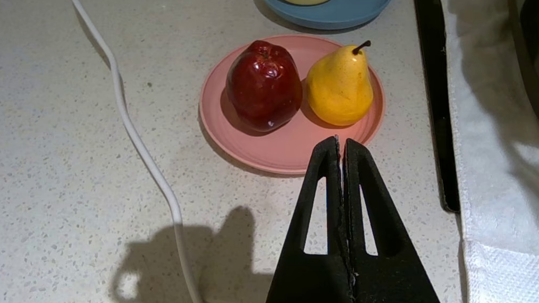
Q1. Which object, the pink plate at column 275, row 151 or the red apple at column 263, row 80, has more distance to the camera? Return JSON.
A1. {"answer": "pink plate"}

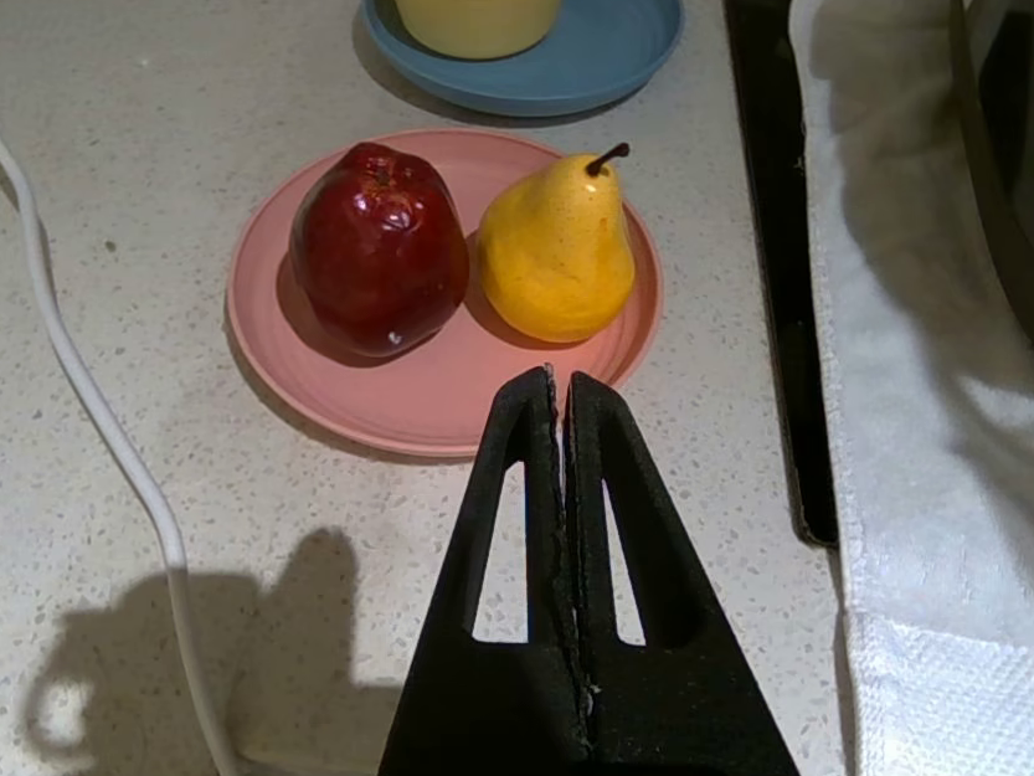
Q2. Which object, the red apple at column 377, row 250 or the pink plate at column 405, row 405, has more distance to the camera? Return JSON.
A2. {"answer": "pink plate"}

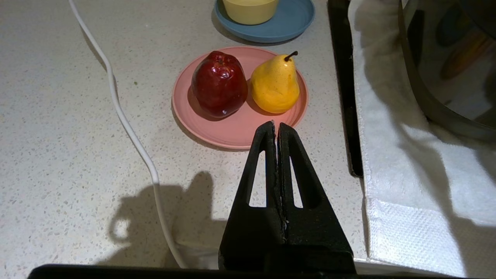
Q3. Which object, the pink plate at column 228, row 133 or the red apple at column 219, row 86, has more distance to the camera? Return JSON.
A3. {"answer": "pink plate"}

